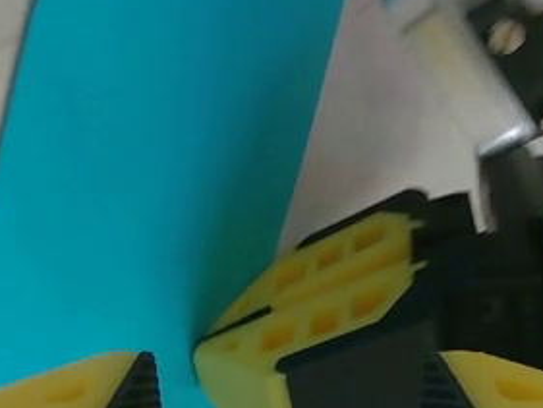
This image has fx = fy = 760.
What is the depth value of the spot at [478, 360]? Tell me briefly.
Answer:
Around 0.087 m.
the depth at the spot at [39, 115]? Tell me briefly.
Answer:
Roughly 0.142 m.
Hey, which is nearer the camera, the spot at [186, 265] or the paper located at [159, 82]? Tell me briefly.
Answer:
Should be the paper located at [159, 82].
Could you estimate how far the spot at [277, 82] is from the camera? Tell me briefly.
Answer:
I'd estimate 0.195 m.
